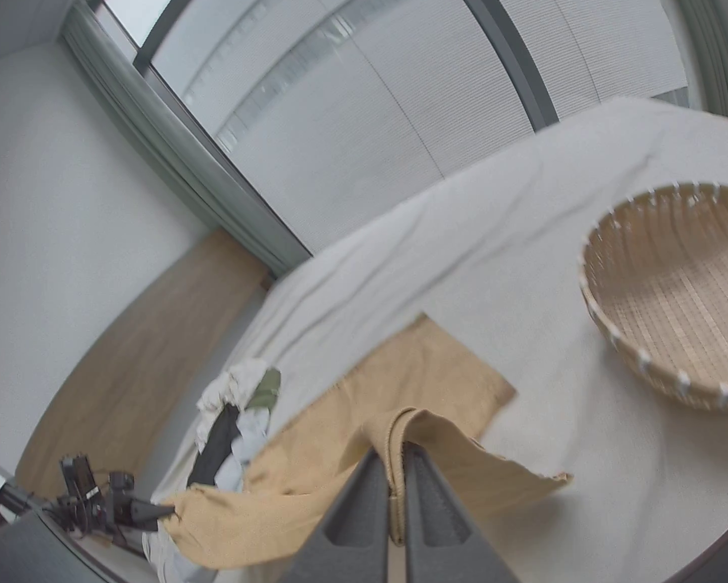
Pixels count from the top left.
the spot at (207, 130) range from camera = 1.184 m.
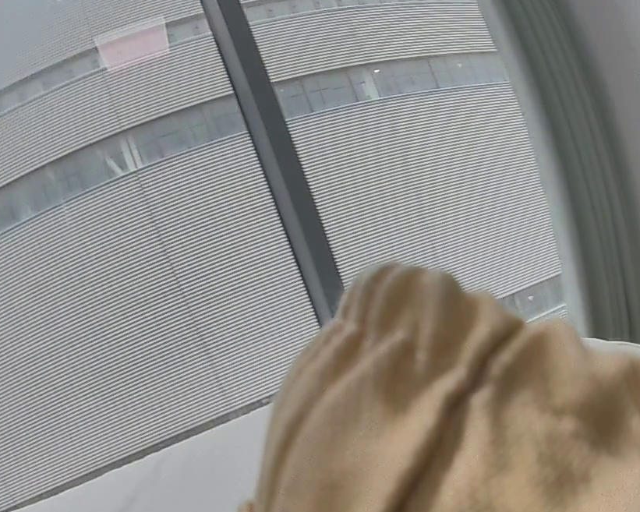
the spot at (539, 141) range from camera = 1.217 m.
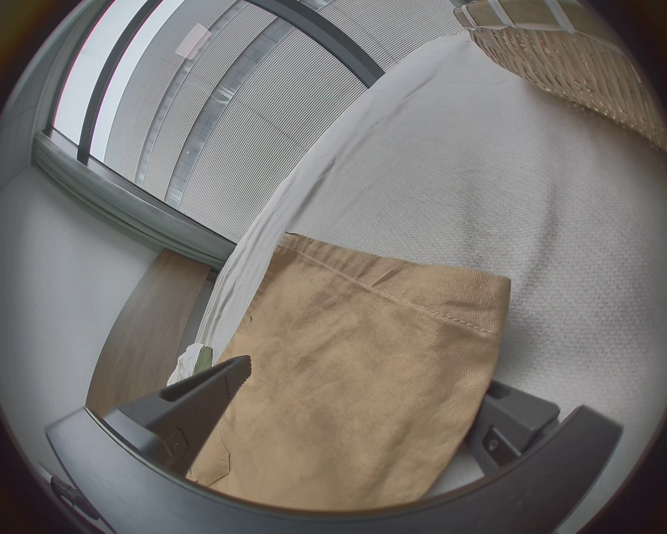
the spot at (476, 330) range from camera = 0.056 m.
